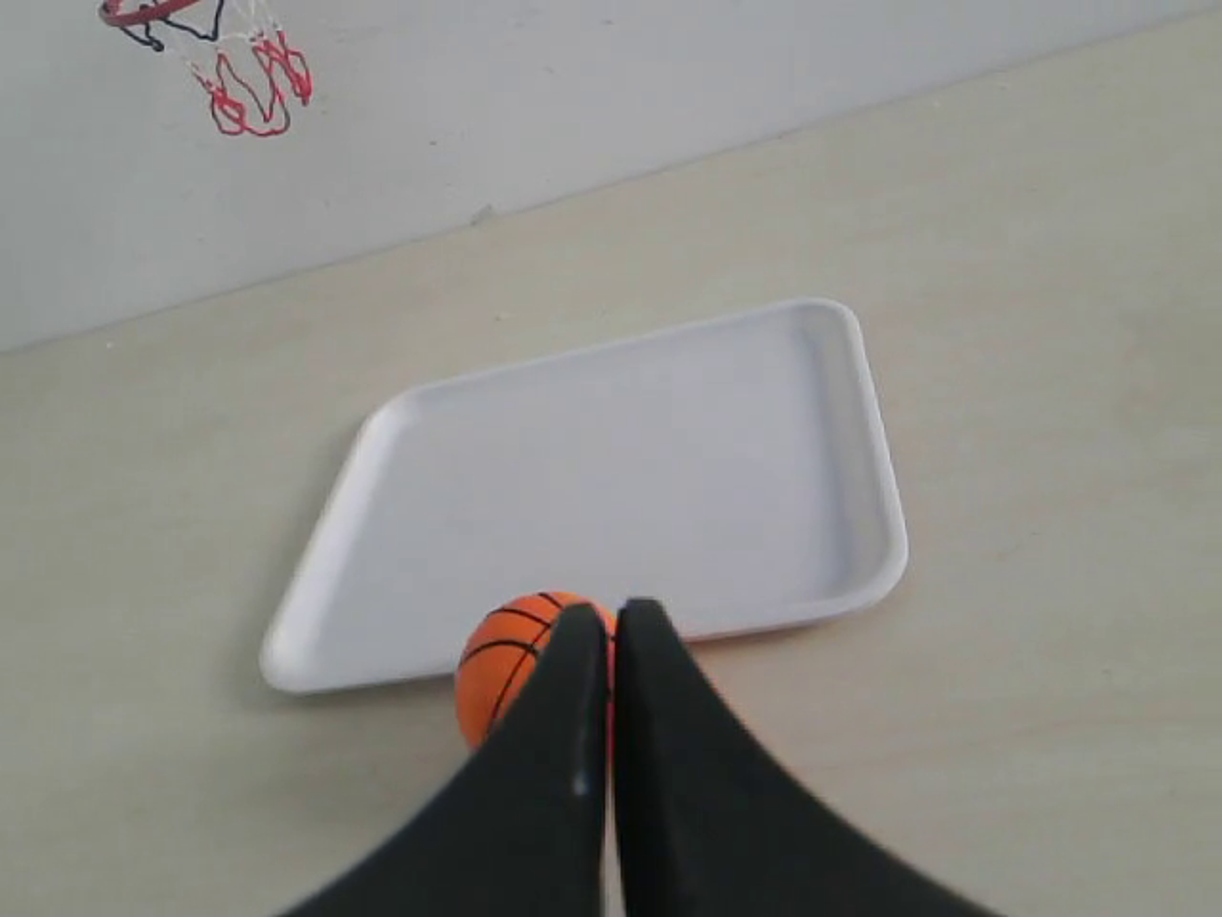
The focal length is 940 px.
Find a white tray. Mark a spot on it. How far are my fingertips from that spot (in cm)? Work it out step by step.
Where the fingertips would meet: pixel (620, 685), depth ≈ 12.0 cm
White tray: pixel (697, 467), depth ≈ 40.7 cm
Ahead = object depth - fingertip depth = 40.7 - 12.0 = 28.7 cm
Right of the fingertips ≈ 3.7 cm
Down from the fingertips ≈ -1.4 cm
Straight-line distance = √(ahead² + right² + down²) = √(28.7² + 3.7² + (-1.4)²) = 29.0 cm
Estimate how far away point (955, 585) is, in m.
0.32
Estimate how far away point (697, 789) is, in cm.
7.5
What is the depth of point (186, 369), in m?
0.67
